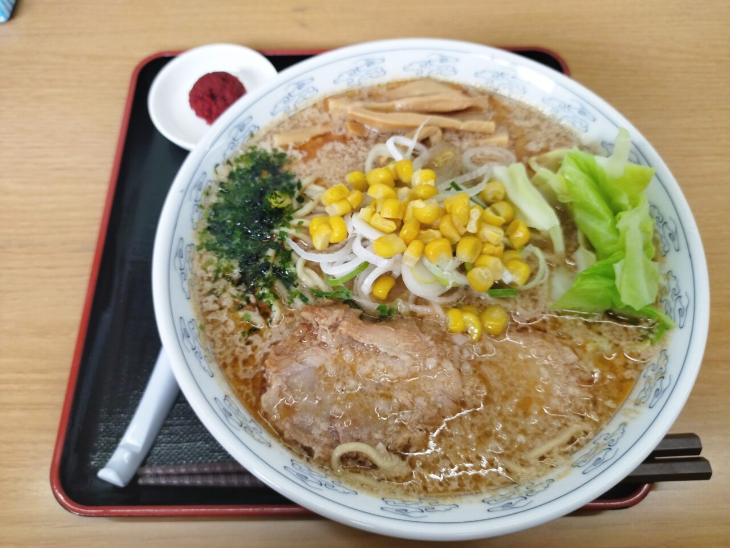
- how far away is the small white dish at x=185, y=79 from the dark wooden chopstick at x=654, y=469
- 29.2 centimetres
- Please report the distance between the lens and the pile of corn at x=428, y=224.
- 21.7 centimetres
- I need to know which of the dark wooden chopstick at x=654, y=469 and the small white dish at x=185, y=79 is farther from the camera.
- the small white dish
